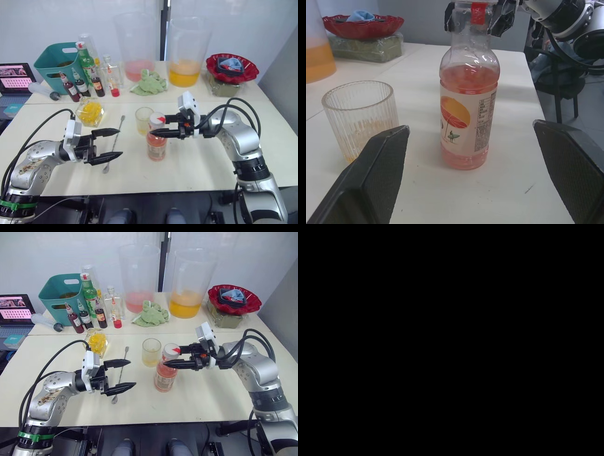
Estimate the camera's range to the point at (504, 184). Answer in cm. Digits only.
20.7

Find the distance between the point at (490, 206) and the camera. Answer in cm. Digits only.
18.5

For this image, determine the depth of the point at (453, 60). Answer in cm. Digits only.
16.8

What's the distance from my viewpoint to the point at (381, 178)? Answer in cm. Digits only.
6.5

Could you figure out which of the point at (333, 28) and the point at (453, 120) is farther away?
point at (333, 28)

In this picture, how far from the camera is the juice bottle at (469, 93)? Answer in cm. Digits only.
17.2

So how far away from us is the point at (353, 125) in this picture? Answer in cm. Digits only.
17.6

